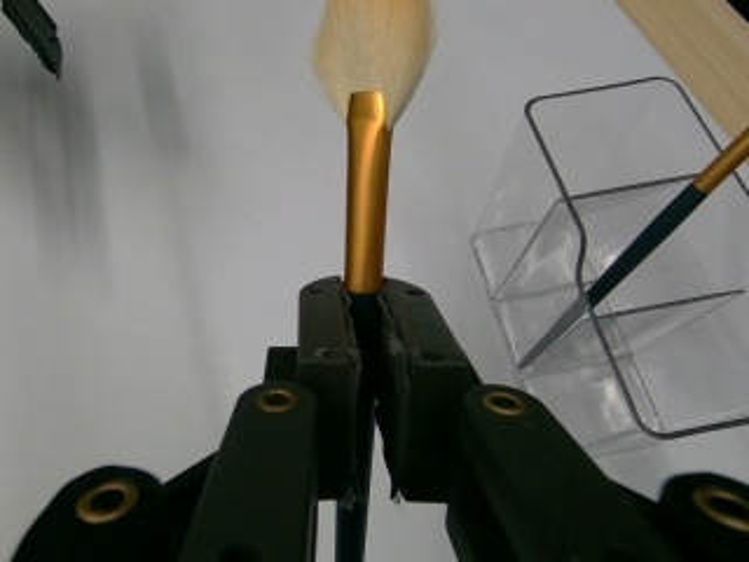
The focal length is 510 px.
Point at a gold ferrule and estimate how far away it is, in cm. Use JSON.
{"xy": [368, 134], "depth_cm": 8.9}
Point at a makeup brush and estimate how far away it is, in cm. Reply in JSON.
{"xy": [747, 141], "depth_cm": 17.0}
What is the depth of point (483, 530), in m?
0.065
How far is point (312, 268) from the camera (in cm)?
28.7
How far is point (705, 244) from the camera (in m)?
0.197
